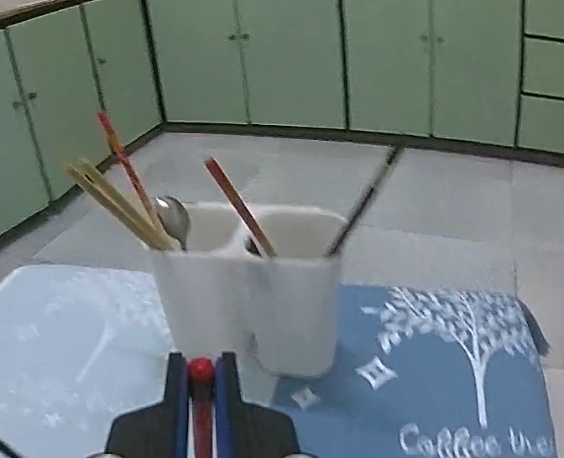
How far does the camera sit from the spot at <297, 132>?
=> 232 cm
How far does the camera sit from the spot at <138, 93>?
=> 228 cm
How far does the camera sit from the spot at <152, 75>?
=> 237 cm
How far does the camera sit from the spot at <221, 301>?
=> 39 cm
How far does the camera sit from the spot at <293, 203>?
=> 177 cm
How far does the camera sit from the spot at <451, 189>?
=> 179 cm
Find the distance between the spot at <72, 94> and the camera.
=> 185 cm
